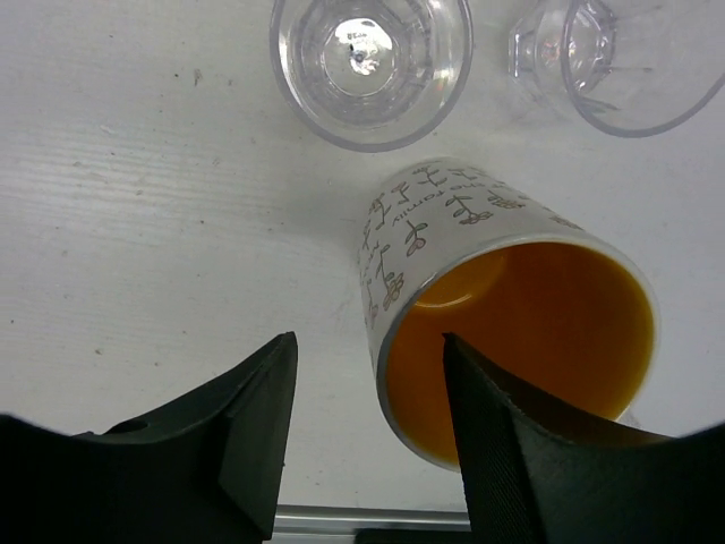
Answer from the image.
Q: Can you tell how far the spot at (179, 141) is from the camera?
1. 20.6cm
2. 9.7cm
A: 1
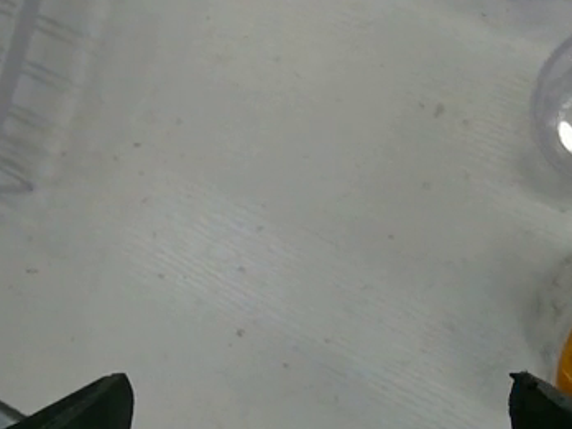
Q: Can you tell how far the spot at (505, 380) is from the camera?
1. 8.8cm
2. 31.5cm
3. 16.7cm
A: 2
